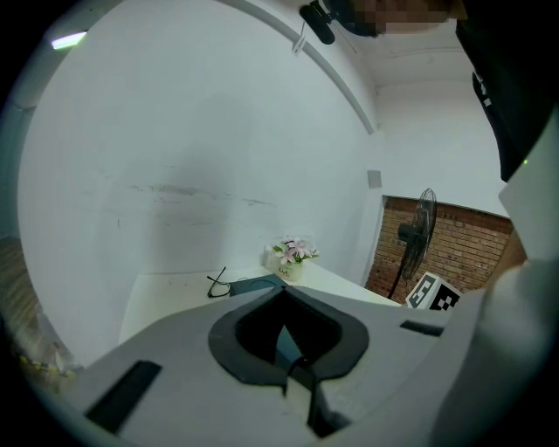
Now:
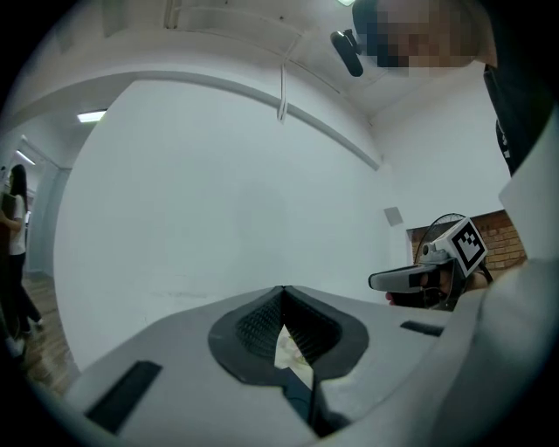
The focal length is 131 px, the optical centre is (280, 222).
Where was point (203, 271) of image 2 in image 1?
[195, 166]
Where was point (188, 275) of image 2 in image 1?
[178, 168]
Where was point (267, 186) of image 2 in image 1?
[273, 103]
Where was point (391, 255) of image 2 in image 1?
[364, 216]
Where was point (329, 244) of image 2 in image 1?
[318, 178]
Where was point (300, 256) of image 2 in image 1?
[292, 177]
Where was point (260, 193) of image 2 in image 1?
[265, 107]
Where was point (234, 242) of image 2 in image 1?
[233, 143]
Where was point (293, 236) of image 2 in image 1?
[288, 156]
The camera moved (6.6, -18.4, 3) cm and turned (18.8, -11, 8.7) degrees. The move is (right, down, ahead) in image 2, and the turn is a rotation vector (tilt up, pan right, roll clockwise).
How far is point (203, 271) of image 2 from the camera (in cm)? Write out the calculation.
Same point in image 1: (195, 166)
Lens distortion: too large to triangulate
Estimated depth ≈ 41.4 cm
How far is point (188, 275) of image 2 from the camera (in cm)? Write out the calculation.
Same point in image 1: (178, 168)
Lens distortion: too large to triangulate
Estimated depth ≈ 38.8 cm
